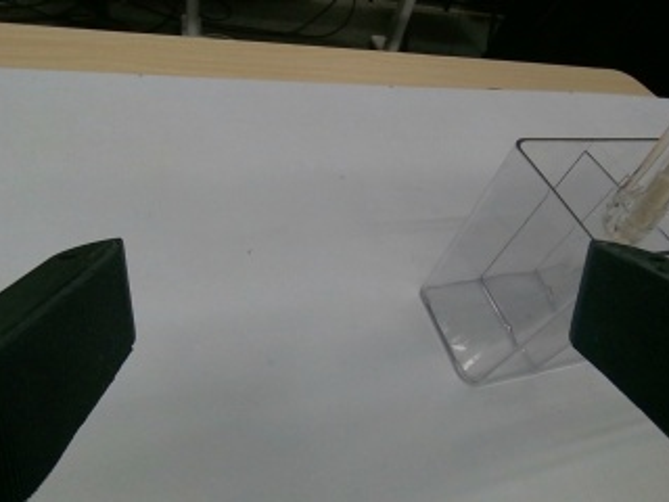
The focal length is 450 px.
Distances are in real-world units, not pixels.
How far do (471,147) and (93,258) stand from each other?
32.4 centimetres

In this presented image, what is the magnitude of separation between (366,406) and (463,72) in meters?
0.375

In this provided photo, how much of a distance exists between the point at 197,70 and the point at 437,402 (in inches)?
11.90

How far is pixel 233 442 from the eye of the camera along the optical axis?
177mm

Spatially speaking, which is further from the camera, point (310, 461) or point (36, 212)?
point (36, 212)

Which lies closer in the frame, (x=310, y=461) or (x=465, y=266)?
(x=310, y=461)

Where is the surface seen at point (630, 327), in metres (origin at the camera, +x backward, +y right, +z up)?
(-0.081, 0.052, -0.013)

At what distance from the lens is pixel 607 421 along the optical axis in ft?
0.741

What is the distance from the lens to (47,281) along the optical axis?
7.1 cm

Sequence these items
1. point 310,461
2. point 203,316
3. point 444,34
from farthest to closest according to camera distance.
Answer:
point 444,34, point 203,316, point 310,461

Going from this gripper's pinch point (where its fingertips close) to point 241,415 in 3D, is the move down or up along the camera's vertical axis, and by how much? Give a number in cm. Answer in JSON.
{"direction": "down", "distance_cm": 6.1}

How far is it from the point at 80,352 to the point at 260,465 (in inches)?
4.81

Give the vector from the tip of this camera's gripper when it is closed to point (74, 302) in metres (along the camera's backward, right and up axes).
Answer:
(0.043, -0.048, -0.002)

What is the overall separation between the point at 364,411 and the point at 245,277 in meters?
0.086

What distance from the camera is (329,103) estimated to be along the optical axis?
34.3 cm

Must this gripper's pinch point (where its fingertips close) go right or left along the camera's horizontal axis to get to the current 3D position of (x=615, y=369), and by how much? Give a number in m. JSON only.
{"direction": "right", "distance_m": 0.045}

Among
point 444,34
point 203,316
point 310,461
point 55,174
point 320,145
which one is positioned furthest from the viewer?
point 444,34

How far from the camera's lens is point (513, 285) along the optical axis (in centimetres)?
18.4

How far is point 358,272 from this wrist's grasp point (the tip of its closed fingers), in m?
0.135

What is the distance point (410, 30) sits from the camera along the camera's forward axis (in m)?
1.836

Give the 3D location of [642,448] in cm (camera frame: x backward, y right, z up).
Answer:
(-22.1, 14.8, -9.5)

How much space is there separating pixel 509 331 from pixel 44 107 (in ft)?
0.940

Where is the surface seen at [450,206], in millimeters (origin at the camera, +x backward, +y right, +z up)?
(-303, 77, 30)

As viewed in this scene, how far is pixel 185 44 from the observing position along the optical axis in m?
0.372

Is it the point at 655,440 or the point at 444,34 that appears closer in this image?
the point at 655,440

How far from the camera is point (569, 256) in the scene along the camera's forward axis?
155 millimetres

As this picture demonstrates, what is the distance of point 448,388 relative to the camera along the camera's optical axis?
0.216 meters
